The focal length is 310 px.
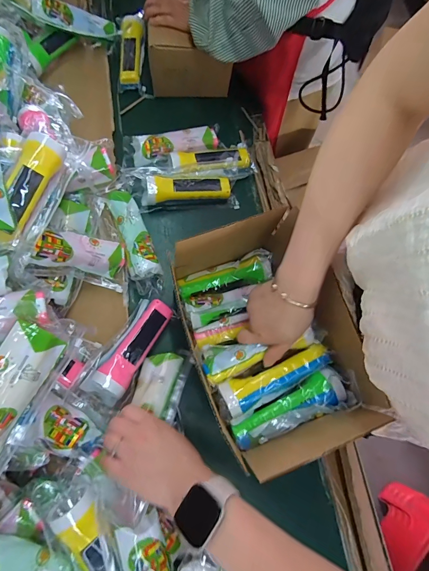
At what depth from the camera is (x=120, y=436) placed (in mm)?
369

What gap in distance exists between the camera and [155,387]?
1.449 feet

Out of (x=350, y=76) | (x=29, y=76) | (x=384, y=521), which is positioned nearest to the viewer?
(x=29, y=76)

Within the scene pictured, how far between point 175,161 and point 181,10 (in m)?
0.281

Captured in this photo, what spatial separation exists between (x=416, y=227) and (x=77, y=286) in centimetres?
46.5

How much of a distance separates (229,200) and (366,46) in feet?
1.326

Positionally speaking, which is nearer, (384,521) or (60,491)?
(60,491)

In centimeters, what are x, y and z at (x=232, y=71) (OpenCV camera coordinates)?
(3.5, -43.7, 62.5)

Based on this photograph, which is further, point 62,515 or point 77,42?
point 77,42

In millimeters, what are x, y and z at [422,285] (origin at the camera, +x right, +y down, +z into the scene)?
(130, 0, 206)

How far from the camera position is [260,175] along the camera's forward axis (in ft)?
2.044

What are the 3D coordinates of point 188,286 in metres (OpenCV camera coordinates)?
(-0.045, 0.001, 0.511)

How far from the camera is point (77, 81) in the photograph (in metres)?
0.630

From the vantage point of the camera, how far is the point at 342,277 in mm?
382

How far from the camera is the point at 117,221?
0.531m

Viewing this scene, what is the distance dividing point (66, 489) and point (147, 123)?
0.666 m

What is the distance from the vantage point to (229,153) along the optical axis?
618mm

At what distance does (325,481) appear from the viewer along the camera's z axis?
51.0 cm

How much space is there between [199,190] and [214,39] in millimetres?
262

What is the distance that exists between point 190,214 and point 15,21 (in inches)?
22.14

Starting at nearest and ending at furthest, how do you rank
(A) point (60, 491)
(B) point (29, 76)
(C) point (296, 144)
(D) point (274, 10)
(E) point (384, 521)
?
(A) point (60, 491) → (D) point (274, 10) → (B) point (29, 76) → (C) point (296, 144) → (E) point (384, 521)

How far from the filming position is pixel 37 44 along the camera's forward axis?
23.42 inches

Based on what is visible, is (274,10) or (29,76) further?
(29,76)
